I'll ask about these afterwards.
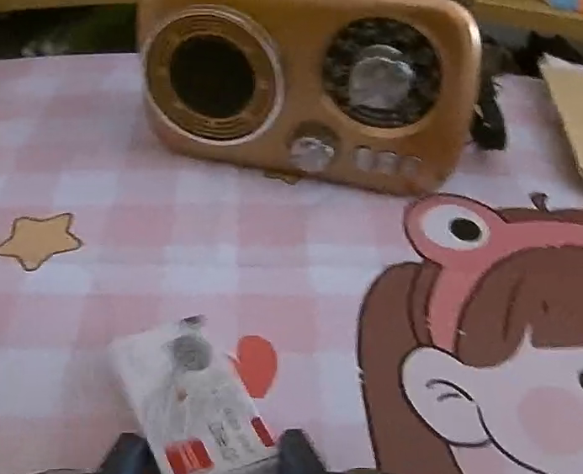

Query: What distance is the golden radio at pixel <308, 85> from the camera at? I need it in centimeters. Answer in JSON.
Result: {"answer_cm": 24}
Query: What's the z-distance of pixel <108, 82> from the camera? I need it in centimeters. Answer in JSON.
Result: {"answer_cm": 33}
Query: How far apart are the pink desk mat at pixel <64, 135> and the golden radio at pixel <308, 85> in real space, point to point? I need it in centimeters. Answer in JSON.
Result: {"answer_cm": 13}
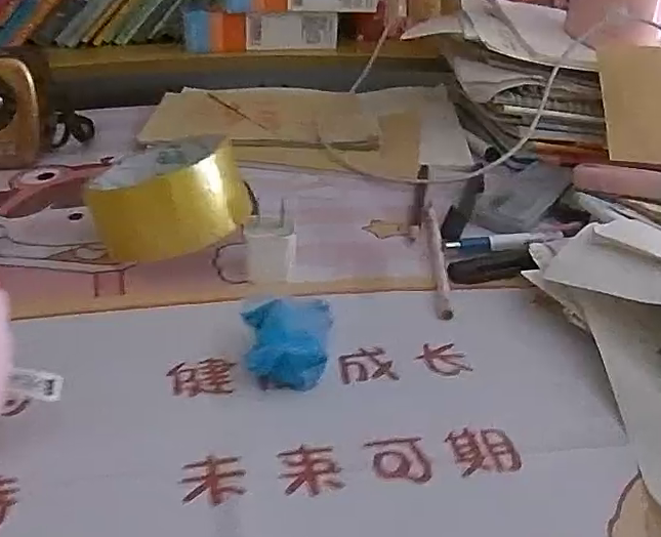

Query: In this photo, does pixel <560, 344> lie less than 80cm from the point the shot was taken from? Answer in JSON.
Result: {"answer": true}
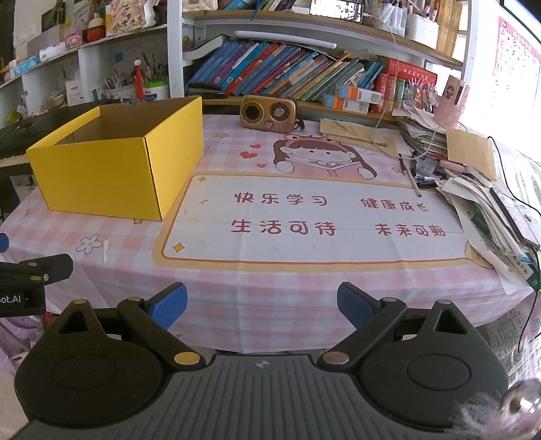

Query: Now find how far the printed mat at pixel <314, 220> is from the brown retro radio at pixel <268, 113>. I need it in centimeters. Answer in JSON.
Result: {"answer_cm": 34}
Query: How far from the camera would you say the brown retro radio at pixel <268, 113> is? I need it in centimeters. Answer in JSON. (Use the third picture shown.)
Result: {"answer_cm": 56}
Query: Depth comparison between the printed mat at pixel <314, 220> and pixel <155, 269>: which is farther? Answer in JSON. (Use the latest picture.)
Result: {"answer": "printed mat at pixel <314, 220>"}
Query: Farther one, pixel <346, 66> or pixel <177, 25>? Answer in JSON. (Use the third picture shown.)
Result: {"answer": "pixel <346, 66>"}
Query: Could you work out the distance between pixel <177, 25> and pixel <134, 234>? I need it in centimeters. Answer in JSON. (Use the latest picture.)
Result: {"answer_cm": 62}
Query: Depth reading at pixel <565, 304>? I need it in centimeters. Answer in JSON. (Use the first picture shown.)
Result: {"answer_cm": 22}
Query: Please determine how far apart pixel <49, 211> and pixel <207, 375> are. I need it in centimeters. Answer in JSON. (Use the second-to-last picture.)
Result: {"answer_cm": 21}
